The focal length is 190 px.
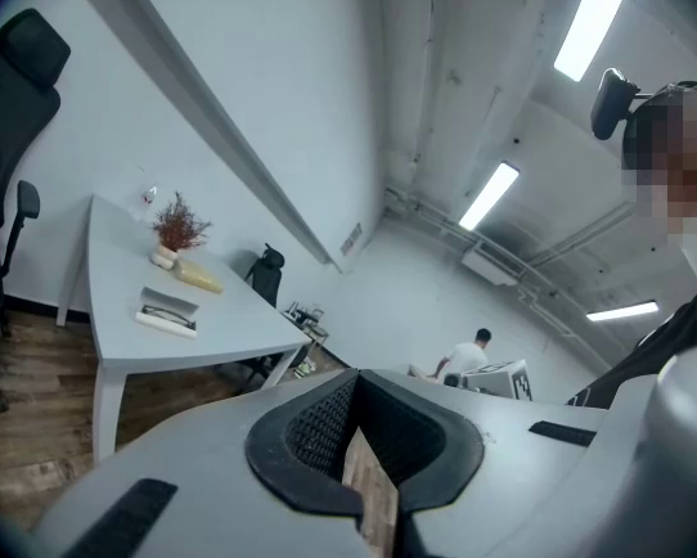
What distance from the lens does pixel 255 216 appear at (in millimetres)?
1508

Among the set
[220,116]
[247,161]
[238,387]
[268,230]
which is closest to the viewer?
[220,116]

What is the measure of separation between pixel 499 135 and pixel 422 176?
1290 mm

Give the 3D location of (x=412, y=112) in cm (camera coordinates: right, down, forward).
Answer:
(70.8, -188.0, 171.6)

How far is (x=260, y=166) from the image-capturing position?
120.1 cm

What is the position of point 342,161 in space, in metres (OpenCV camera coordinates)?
(-0.064, -1.212, 1.812)

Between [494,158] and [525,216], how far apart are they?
39.65 inches

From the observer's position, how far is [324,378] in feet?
0.313

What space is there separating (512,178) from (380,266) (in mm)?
2594

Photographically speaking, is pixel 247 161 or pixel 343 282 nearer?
pixel 247 161

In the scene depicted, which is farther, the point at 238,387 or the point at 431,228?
the point at 431,228

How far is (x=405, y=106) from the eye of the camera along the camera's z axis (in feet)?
5.516

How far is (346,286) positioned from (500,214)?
286.6 cm

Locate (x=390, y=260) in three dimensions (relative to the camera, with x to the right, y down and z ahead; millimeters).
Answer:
(805, -360, 3672)

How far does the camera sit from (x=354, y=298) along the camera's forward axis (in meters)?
3.570

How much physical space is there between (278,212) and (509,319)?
4.200m

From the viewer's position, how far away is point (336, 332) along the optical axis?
3.450m

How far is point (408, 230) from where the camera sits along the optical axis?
148.73 inches

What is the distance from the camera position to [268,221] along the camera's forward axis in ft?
5.459

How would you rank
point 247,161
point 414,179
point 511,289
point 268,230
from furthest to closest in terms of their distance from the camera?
point 511,289, point 414,179, point 268,230, point 247,161

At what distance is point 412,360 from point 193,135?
12.494 feet

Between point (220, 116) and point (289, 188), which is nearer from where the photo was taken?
point (220, 116)

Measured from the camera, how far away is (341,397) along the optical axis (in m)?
0.088
